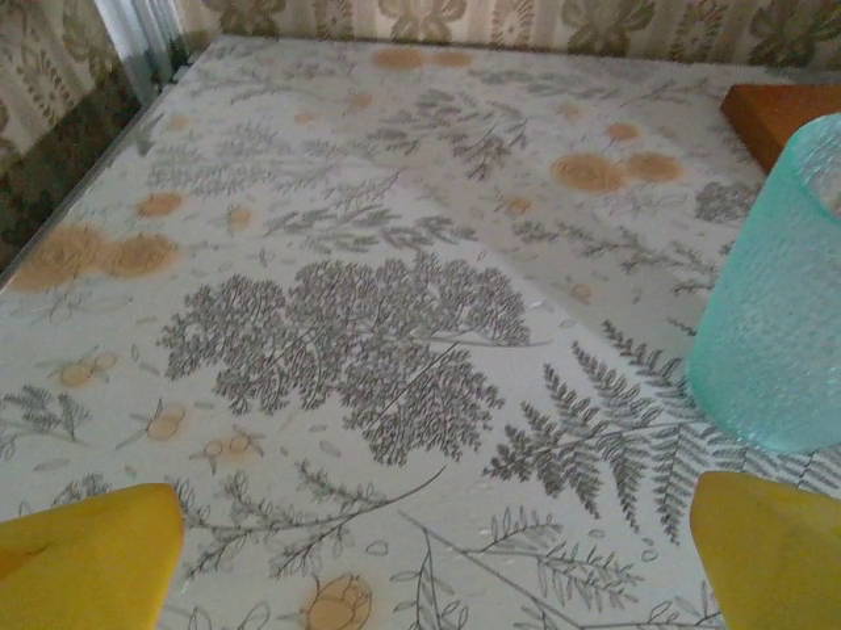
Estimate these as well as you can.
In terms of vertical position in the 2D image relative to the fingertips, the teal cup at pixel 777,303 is further up.
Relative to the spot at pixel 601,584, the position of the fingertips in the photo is higher.
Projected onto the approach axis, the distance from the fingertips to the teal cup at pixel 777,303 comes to 0.06 meters.
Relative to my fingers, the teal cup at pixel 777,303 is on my right.
